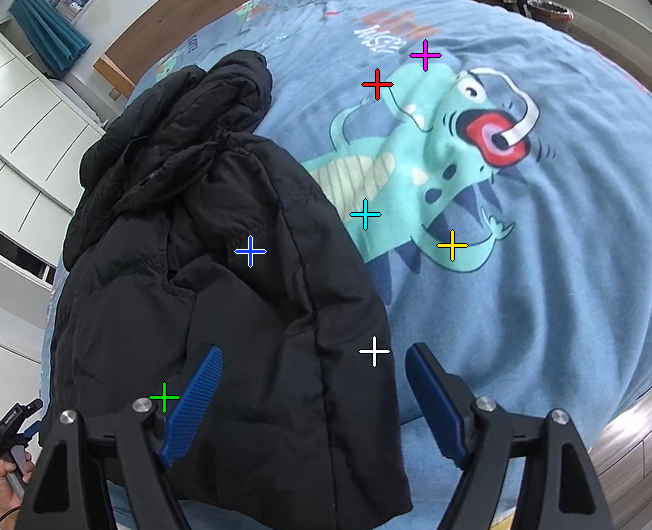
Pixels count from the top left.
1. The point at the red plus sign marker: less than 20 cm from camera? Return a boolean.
false
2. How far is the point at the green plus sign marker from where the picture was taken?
roughly 6.9 cm
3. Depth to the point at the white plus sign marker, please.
roughly 11.7 cm
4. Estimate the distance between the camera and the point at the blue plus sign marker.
roughly 18.2 cm
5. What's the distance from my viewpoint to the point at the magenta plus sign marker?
roughly 25.6 cm
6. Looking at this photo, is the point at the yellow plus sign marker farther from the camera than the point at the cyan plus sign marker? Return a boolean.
false
